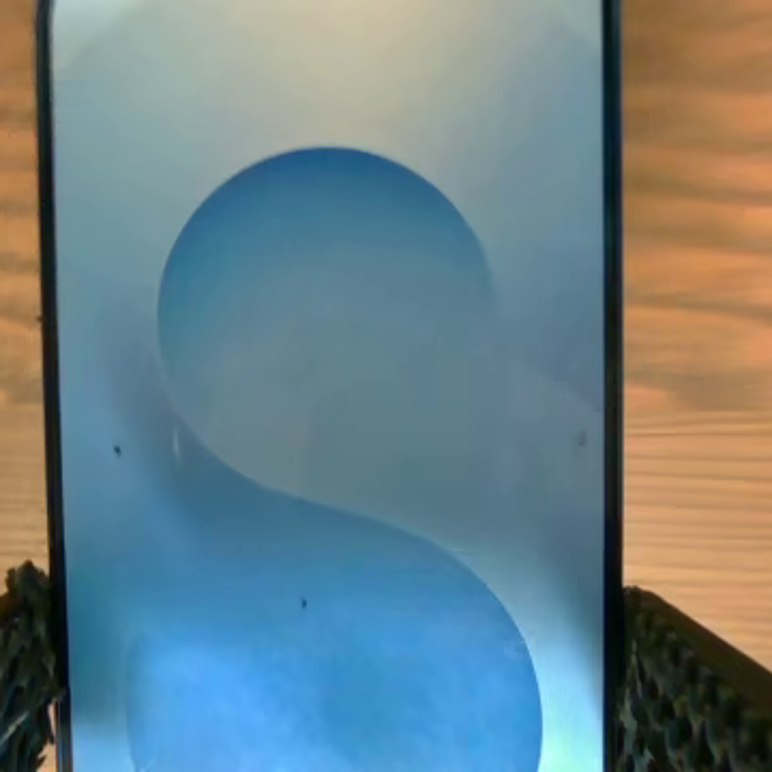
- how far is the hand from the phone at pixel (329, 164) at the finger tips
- 61 millimeters
